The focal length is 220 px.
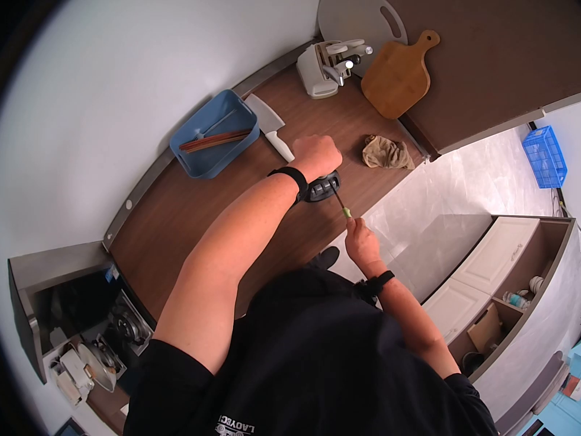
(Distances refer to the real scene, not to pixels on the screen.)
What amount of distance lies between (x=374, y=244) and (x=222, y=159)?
1.478 ft

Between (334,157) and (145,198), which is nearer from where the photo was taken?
(334,157)

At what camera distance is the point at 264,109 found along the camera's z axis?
63.4 centimetres

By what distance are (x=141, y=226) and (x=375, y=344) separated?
774 millimetres

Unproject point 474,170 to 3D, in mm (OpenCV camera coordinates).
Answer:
(1450, -415, 1315)

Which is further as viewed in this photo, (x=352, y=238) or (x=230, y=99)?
(x=230, y=99)

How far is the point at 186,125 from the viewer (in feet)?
1.866

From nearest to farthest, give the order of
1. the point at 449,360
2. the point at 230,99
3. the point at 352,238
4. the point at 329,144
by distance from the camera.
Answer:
the point at 449,360, the point at 329,144, the point at 352,238, the point at 230,99

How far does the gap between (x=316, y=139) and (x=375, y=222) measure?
1.073 meters

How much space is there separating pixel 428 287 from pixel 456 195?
29.08 inches

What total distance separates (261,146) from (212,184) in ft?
0.610

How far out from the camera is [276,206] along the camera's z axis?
1.060ft

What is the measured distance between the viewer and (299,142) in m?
0.435

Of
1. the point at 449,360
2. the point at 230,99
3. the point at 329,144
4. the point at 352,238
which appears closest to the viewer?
the point at 449,360

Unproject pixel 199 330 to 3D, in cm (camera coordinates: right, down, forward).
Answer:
(-9.4, 10.8, 18.9)

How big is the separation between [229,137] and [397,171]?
1.701 feet

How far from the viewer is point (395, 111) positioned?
558mm

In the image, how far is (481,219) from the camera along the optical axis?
1322mm

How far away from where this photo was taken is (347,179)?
0.628 meters

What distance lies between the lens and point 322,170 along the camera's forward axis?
0.397 m

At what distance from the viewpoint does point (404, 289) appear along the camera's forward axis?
41.3 cm

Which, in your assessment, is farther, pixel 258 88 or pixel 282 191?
pixel 258 88

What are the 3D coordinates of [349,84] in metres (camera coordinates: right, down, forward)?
(0.175, -0.441, 0.619)
